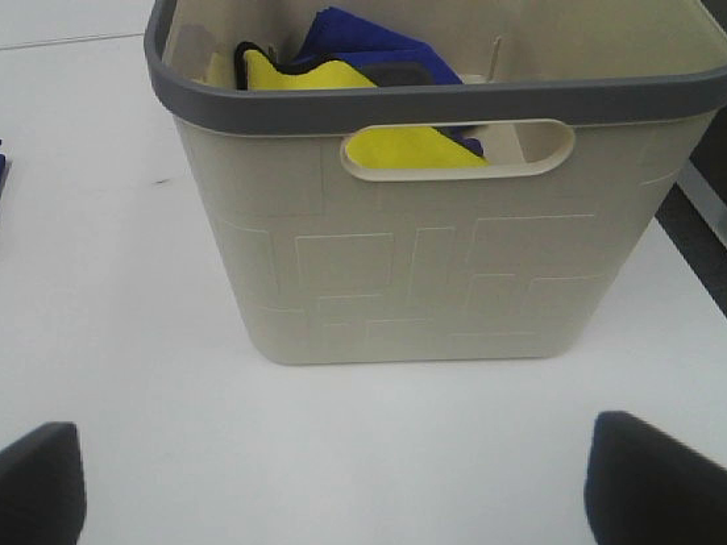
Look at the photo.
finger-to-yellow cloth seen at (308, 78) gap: 417 millimeters
